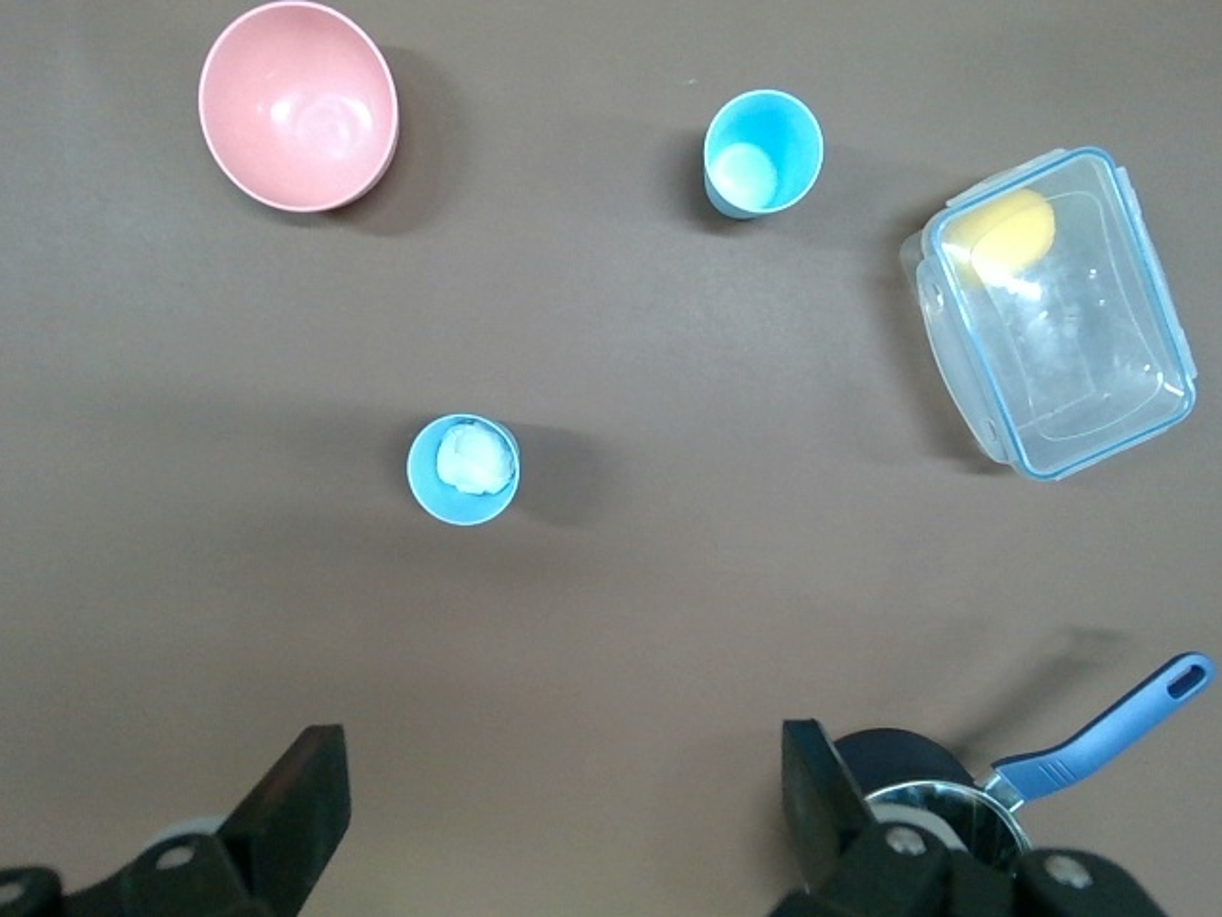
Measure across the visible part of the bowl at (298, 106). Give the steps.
True span ≈ 13.2 cm
Edge pixels: (199, 106), (398, 106)
Apparent span = 398 - 199 = 199 px
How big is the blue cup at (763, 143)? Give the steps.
True span ≈ 8.8 cm
Edge pixels: (763, 90), (763, 214)
Apparent span = 214 - 90 = 124 px
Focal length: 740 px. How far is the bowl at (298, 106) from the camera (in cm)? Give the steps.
Distance = focal length · true span / apparent span = 740 · 13.2 / 199 = 49.1 cm
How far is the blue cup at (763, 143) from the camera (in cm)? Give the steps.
Distance = focal length · true span / apparent span = 740 · 8.8 / 124 = 52.5 cm
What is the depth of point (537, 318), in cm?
56.8
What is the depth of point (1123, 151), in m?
0.548
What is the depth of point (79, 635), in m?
0.605
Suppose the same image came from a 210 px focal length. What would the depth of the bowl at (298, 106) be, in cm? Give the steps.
Distance = focal length · true span / apparent span = 210 · 13.2 / 199 = 13.9 cm
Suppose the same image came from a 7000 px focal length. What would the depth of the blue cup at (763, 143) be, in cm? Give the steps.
Distance = focal length · true span / apparent span = 7000 · 8.8 / 124 = 496.8 cm
